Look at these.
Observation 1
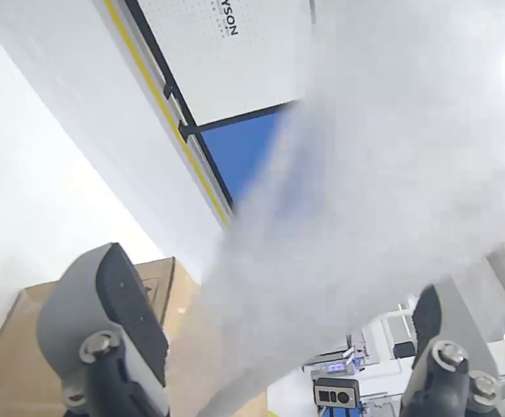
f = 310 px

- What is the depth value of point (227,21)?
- 1.98 m
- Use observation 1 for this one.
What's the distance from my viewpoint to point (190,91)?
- 2.25 m
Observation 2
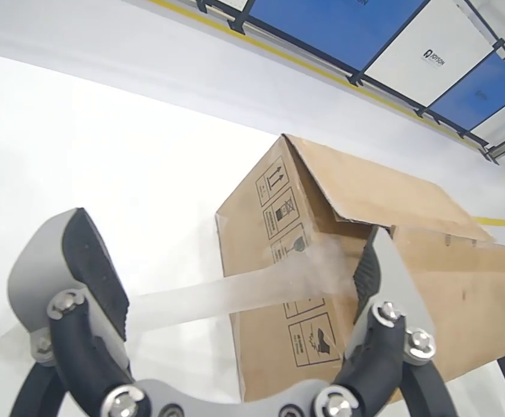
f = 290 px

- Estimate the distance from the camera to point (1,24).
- 1.11 m
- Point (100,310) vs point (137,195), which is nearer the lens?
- point (100,310)
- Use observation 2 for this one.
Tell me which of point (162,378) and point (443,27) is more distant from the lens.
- point (443,27)
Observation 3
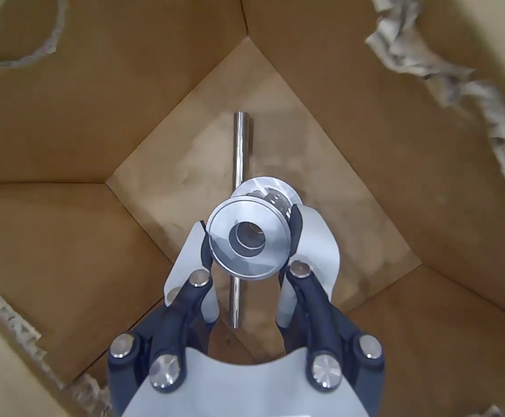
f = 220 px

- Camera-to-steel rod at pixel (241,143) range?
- 0.21 m
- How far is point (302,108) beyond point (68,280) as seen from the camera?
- 0.06 m
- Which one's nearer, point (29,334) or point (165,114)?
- point (29,334)
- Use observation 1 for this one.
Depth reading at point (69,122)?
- 1.32 m
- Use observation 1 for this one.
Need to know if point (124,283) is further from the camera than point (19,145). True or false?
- false
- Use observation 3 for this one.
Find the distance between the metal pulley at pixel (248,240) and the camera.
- 0.12 m
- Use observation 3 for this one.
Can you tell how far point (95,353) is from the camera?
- 0.14 m
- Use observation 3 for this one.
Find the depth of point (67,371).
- 0.12 m
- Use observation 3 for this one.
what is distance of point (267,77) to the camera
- 0.21 m
